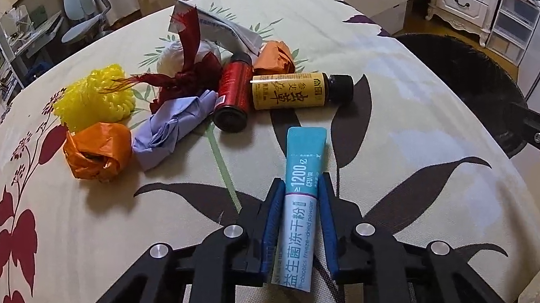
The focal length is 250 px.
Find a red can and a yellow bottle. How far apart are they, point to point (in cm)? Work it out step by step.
Red can: at (233, 95), depth: about 15.3 cm
Yellow bottle: at (296, 90), depth: about 16.0 cm
Offset in the image plane: about 4.0 cm
Depth offset = 16.0 - 15.3 = 0.7 cm
Straight-line distance = sqrt(offset in the image plane^2 + depth offset^2) = sqrt(4.0^2 + 0.7^2) = 4.1 cm
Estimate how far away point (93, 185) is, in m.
0.13
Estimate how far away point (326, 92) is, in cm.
16.2
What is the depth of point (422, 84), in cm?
19.6
